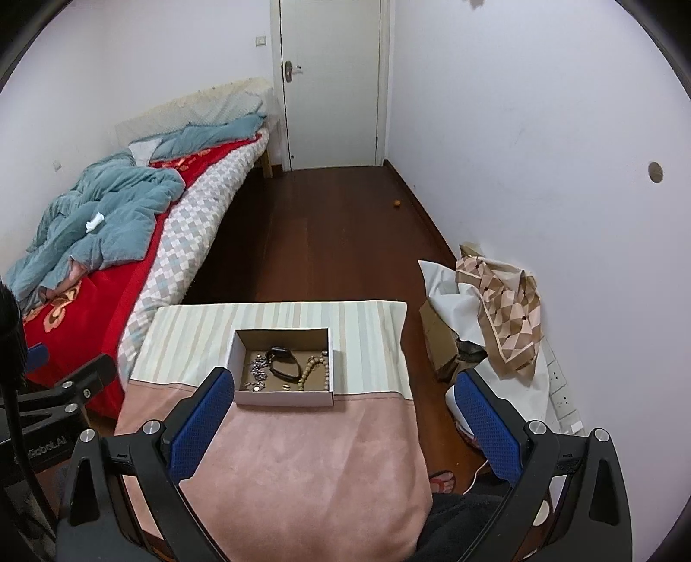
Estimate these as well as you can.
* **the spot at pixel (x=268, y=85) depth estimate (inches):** 63
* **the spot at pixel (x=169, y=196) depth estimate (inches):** 33
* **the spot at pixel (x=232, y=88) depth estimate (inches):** 61
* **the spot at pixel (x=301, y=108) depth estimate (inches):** 73
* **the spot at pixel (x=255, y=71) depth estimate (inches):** 59
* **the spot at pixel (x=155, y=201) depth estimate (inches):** 30
